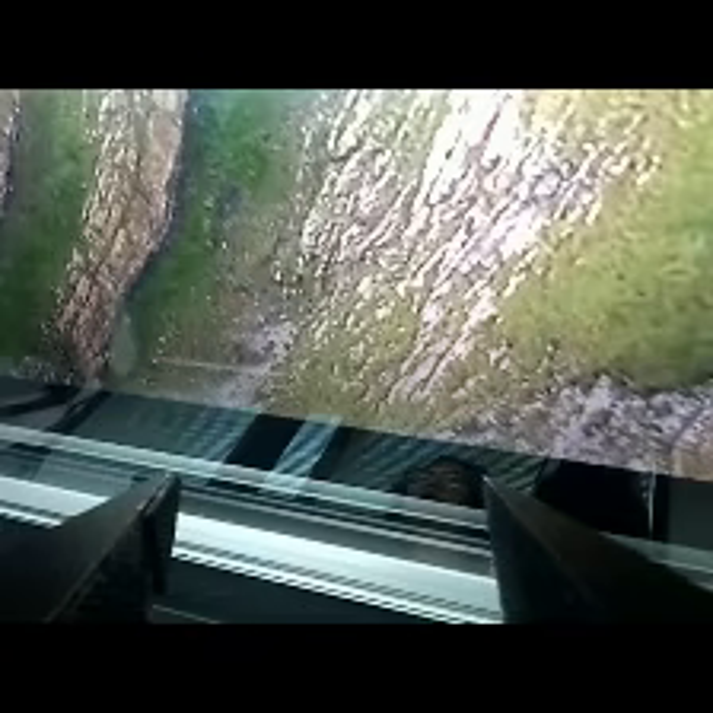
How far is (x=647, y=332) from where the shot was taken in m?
0.268

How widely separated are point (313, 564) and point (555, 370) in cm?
19.5

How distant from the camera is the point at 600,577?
114 millimetres

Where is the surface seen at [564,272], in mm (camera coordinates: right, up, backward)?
(93, 45, -266)

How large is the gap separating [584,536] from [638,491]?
202 millimetres

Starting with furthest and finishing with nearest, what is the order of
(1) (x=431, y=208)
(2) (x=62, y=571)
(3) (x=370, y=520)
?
(3) (x=370, y=520) → (1) (x=431, y=208) → (2) (x=62, y=571)

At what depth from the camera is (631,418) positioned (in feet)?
0.956

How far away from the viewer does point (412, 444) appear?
1.121 feet

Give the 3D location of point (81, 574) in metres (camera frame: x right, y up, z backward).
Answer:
(-0.036, -0.028, -0.116)

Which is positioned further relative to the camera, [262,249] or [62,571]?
[262,249]

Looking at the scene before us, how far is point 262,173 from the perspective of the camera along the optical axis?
11.34 inches

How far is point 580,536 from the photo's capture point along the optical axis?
5.15 inches

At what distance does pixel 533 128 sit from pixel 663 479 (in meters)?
0.155

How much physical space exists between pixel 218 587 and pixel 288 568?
51 mm

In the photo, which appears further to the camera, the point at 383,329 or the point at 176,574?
the point at 176,574

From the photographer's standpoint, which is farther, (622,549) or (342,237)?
(342,237)

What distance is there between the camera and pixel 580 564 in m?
0.119

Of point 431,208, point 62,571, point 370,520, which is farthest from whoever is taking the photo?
point 370,520

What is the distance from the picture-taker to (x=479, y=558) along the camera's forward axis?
0.370 m

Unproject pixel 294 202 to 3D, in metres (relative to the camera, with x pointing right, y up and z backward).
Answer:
(-0.006, 0.077, -0.290)

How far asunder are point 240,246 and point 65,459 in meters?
0.209

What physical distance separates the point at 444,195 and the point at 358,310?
0.207 feet

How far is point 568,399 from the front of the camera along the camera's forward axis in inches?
11.67
